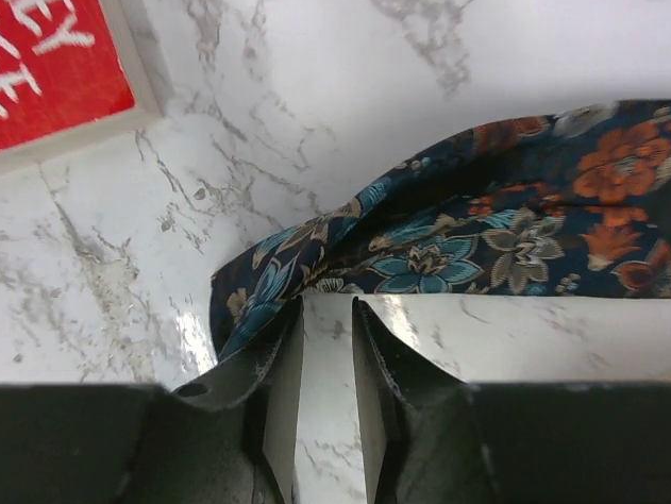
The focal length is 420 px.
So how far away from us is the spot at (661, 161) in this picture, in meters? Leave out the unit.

0.156

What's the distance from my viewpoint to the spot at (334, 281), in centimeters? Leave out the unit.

15.2

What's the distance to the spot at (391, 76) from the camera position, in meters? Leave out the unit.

0.153

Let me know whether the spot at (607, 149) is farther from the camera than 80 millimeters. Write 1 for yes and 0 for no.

1

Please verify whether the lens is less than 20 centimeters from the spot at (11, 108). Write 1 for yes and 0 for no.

1

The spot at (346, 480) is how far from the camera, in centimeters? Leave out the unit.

16.9

